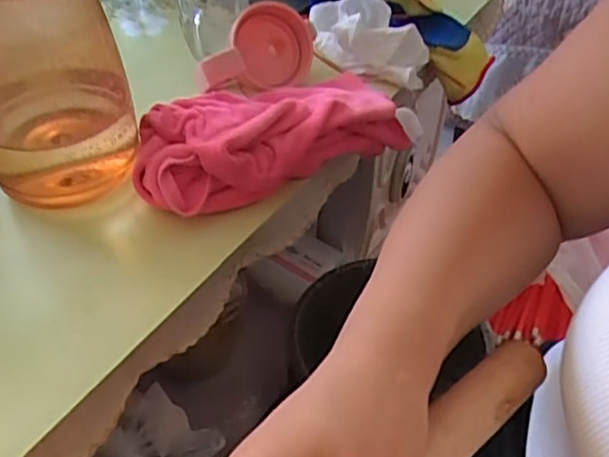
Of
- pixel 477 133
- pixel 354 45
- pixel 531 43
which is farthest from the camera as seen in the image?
pixel 531 43

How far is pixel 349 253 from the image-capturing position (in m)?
0.918

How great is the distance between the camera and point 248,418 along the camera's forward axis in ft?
2.449

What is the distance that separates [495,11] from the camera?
85.4cm

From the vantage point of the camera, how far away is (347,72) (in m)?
0.667

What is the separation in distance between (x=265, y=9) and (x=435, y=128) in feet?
1.394

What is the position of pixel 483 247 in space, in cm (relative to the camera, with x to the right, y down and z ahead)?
(9.0, 0.9, 30.9)

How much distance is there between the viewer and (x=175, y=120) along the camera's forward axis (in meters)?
0.517

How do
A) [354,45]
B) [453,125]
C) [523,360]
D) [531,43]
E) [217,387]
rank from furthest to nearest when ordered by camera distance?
[453,125] → [531,43] → [217,387] → [354,45] → [523,360]

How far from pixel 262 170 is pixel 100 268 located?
0.495 feet

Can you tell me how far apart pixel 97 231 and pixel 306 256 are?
0.426 metres

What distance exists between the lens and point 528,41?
1.153m

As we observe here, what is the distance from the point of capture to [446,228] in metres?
0.321

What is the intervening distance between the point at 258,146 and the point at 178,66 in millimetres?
247

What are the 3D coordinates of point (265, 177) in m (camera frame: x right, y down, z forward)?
(-0.031, -0.040, 0.486)

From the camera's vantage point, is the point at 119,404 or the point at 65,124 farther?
the point at 65,124

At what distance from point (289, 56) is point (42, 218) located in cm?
32.0

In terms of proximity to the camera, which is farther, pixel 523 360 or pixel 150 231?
pixel 150 231

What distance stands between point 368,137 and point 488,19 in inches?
15.68

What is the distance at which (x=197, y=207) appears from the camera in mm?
481

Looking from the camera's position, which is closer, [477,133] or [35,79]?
[477,133]

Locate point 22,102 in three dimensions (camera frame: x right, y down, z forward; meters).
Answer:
(-0.252, -0.113, 0.535)

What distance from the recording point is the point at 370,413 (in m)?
0.228
